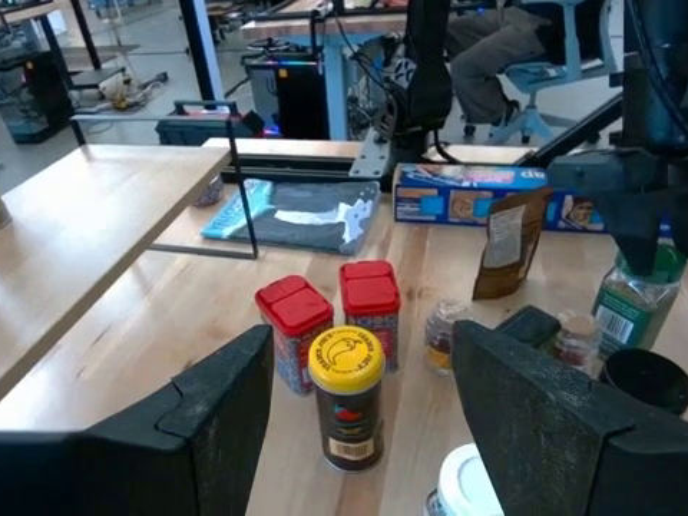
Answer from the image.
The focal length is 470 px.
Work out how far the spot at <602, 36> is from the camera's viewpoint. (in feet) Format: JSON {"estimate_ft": 7.5}
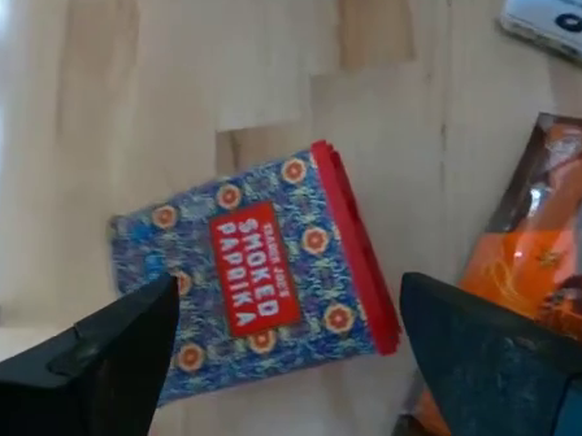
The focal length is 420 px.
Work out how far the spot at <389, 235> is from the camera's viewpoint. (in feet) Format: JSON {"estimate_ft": 0.5}
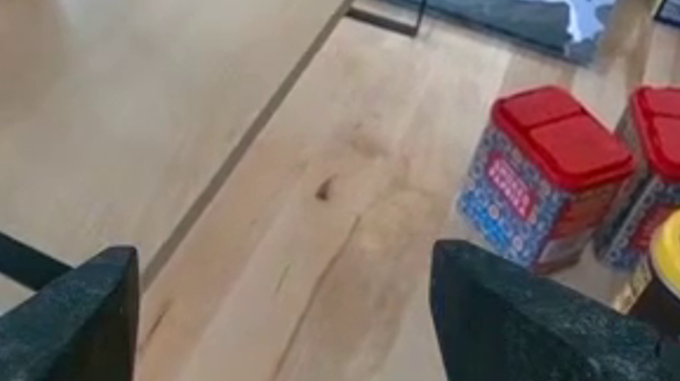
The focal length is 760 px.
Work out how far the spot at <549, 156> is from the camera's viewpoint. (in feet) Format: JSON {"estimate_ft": 1.3}
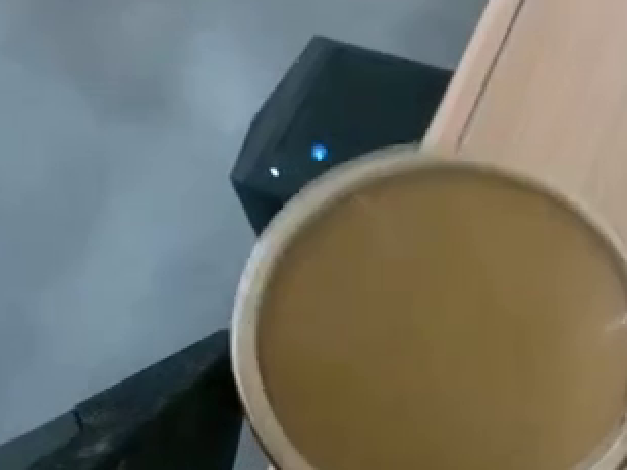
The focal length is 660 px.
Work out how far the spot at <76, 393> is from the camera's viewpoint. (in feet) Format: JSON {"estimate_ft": 4.1}
